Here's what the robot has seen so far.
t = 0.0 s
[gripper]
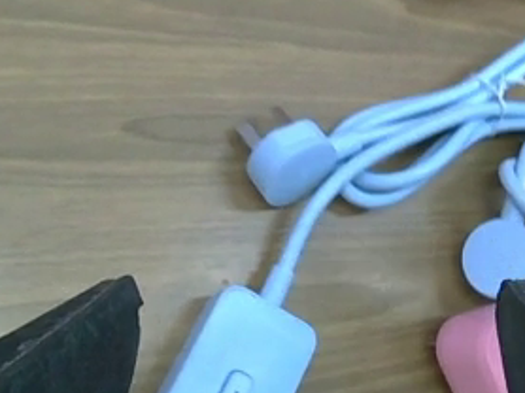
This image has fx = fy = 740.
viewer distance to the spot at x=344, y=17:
36 cm
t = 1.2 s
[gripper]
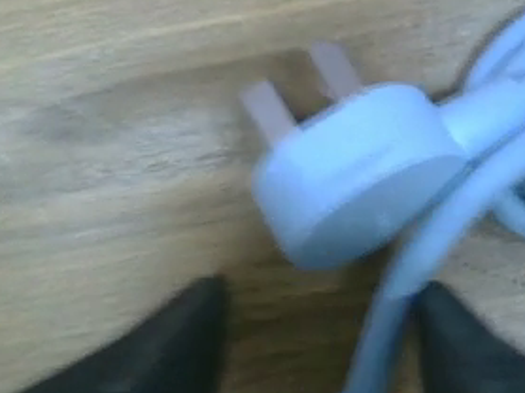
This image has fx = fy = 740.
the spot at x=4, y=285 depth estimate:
16 cm
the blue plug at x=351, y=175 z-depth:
12 cm
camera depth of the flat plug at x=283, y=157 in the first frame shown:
30 cm
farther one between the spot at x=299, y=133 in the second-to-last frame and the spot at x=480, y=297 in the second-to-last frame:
the spot at x=480, y=297 in the second-to-last frame
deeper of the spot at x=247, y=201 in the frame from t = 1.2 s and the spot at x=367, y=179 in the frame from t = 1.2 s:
the spot at x=247, y=201 in the frame from t = 1.2 s
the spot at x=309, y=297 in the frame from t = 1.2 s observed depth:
15 cm
